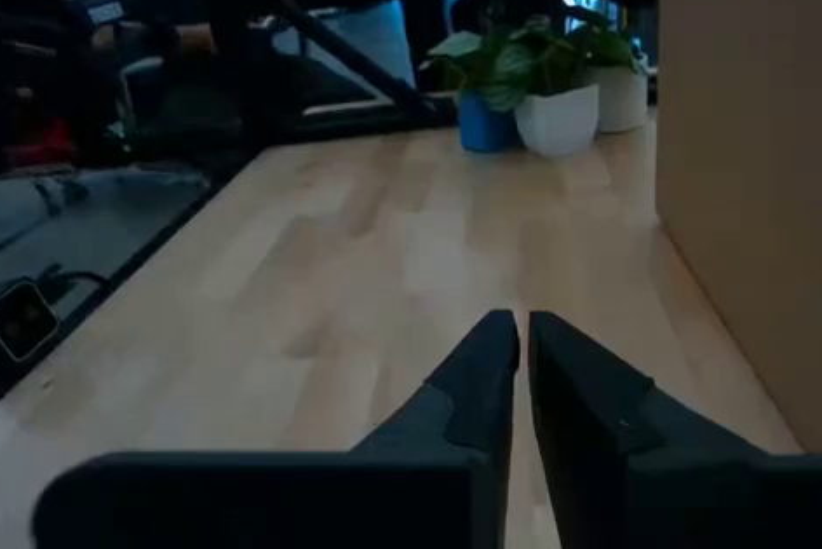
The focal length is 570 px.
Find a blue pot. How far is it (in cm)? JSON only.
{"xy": [488, 117], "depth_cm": 61.4}
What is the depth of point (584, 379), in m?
0.075
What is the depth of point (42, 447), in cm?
31.8
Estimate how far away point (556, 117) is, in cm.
58.2
